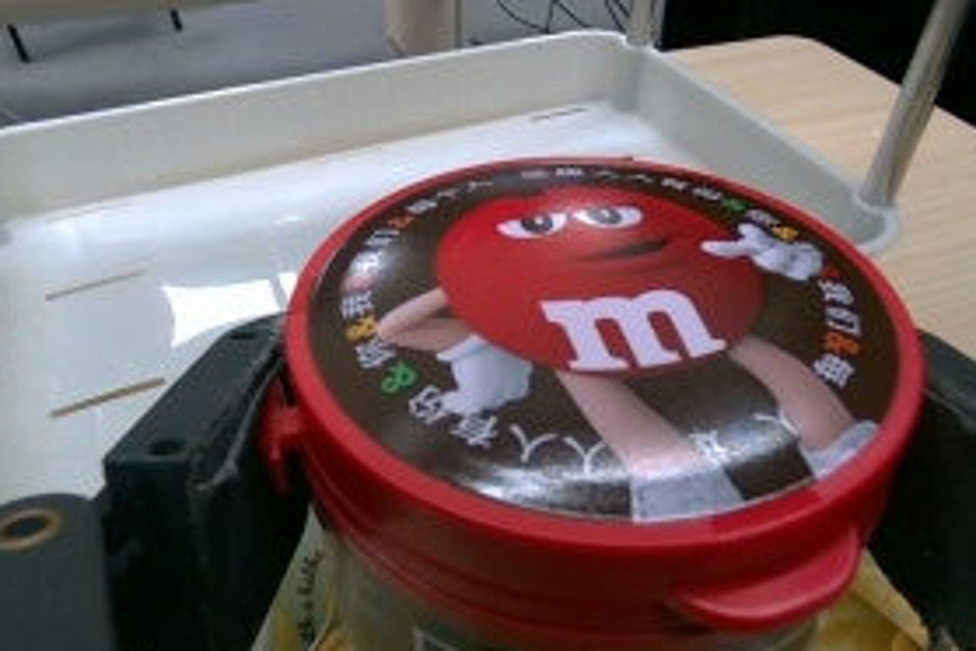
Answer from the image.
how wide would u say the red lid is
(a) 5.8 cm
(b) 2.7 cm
(a) 5.8 cm

